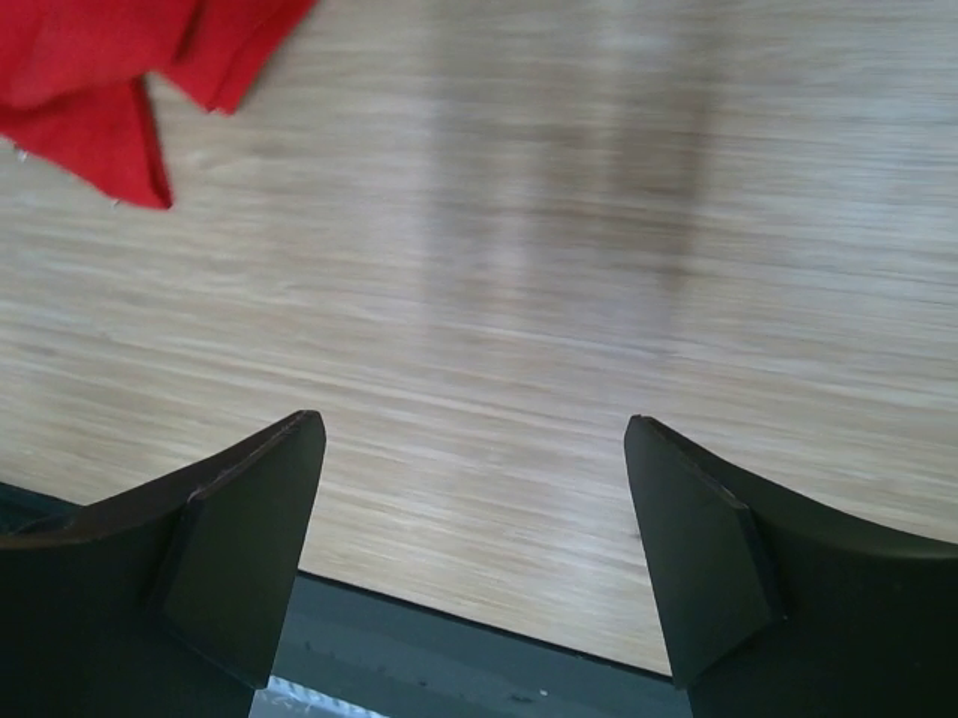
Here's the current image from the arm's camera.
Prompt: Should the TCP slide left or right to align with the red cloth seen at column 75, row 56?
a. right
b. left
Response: b

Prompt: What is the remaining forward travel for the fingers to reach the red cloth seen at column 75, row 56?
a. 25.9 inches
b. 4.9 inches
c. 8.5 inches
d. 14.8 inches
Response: b

